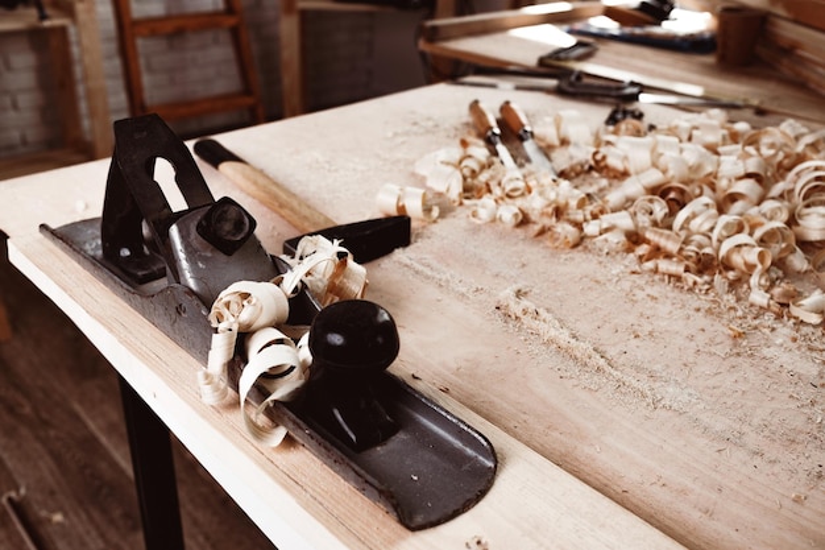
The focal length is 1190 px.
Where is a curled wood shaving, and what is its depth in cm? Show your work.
Pixel: (410, 201)
Edge pixels: (378, 205), (460, 182)
Size in the image = √((460 - 378)² + (205 - 182)²) = 85 px
True size ≈ 8.6 cm
Distance = focal length · true size / size in the image = 1190 · 8.6 / 85 = 120.4 cm
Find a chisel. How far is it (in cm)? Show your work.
Pixel: (525, 135)
Edge pixels: (505, 102), (551, 173)
Size in the image = √((551 - 505)² + (173 - 102)²) = 85 px
True size ≈ 9.9 cm
Distance = focal length · true size / size in the image = 1190 · 9.9 / 85 = 138.6 cm
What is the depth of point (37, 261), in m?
1.08
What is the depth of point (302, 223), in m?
1.16
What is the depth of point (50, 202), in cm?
119.3
